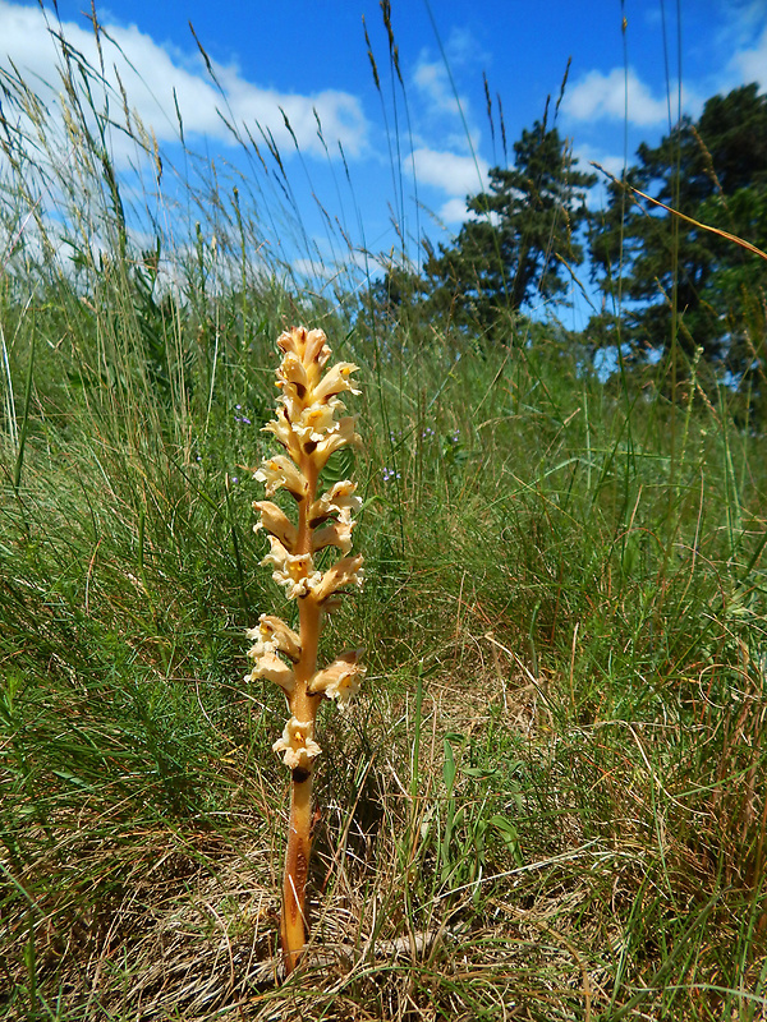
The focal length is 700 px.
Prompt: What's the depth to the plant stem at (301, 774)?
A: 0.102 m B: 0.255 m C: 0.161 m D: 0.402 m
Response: B

